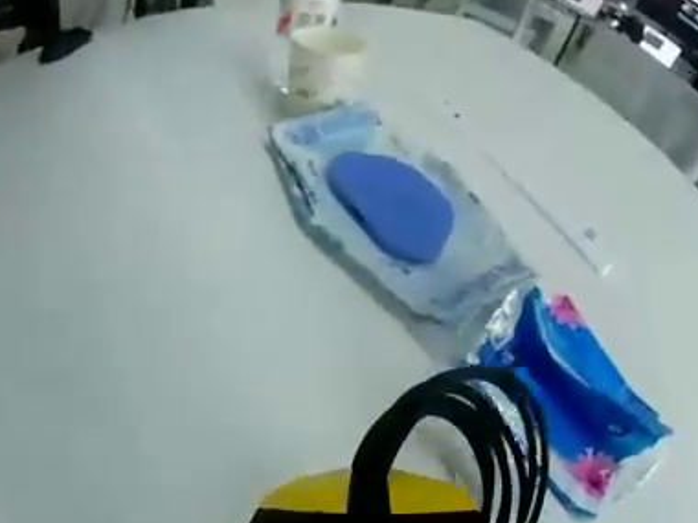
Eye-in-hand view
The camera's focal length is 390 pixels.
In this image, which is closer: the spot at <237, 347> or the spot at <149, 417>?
spot at <149, 417>
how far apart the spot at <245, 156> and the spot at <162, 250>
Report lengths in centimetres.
10.9
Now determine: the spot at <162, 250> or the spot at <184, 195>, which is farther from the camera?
spot at <184, 195>
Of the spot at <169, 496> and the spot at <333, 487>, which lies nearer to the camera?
spot at <333, 487>
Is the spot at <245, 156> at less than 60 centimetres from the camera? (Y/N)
Y
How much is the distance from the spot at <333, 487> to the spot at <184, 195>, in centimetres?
22.5
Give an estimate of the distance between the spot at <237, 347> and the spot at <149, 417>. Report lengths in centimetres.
5.8
